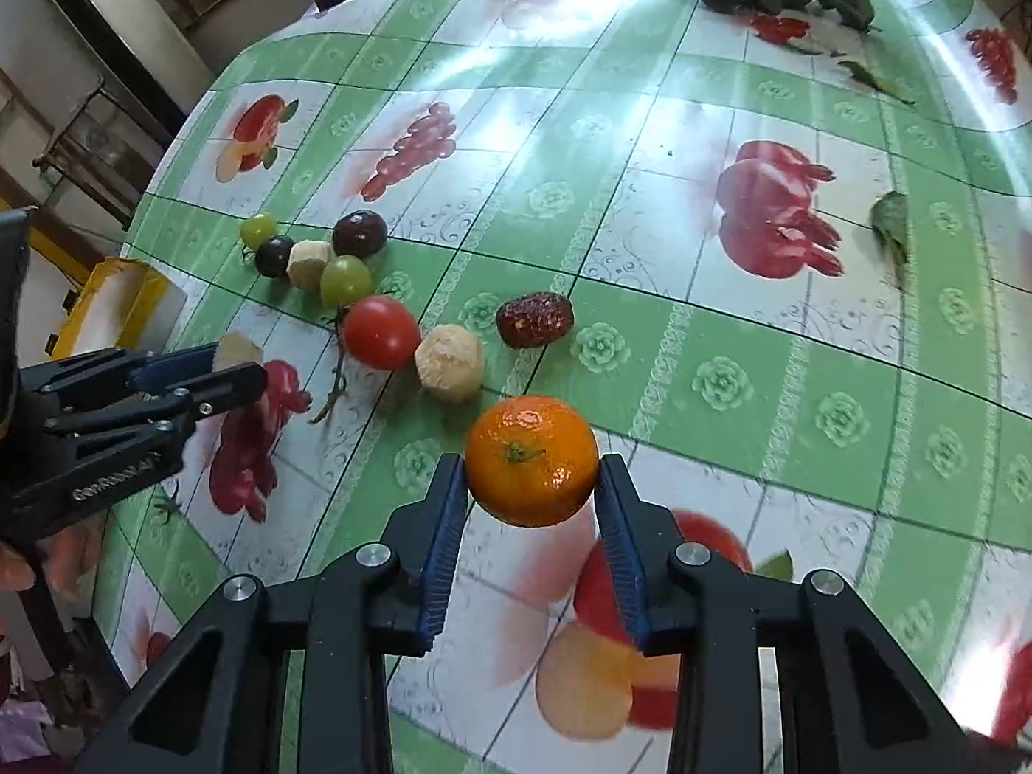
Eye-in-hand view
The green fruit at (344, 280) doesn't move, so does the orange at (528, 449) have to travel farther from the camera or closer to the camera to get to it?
Farther

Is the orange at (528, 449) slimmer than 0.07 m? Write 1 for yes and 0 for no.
1

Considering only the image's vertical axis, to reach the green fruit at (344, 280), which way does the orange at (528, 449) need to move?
Up

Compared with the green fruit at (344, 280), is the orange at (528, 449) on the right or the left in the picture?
Right

